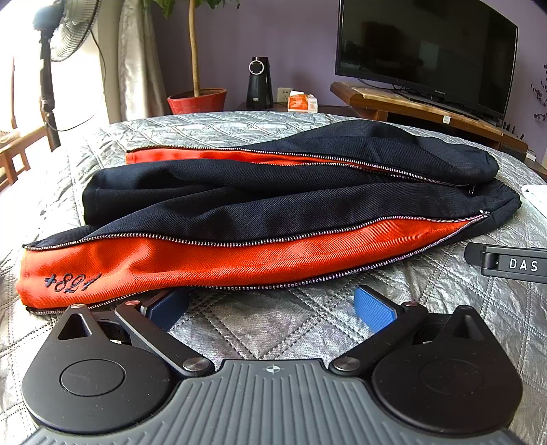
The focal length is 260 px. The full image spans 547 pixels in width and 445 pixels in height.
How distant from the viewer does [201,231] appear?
0.152 meters

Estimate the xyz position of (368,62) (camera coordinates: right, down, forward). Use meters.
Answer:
(0.405, -0.704, 0.857)

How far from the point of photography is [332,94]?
119.7 centimetres

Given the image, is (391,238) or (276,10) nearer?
(391,238)

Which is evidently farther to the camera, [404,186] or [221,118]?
[221,118]

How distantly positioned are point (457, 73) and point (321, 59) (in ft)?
2.328

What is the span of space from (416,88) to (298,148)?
42.22 inches

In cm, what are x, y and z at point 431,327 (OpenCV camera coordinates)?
(6.2, 3.8, 8.1)

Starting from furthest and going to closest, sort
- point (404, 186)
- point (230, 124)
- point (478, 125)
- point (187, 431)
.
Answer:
point (478, 125), point (230, 124), point (404, 186), point (187, 431)

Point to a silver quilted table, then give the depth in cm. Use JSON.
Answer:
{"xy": [273, 322], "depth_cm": 13.8}

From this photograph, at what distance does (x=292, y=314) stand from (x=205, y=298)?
53 millimetres

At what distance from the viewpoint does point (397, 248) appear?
0.166m

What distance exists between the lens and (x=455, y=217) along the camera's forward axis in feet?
0.664

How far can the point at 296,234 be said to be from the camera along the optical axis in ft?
0.547

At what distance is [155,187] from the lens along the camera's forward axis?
198mm

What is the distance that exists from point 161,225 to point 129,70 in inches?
43.43

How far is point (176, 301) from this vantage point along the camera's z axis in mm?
120

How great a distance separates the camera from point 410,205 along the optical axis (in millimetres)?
198

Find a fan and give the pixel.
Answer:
[65, 30]
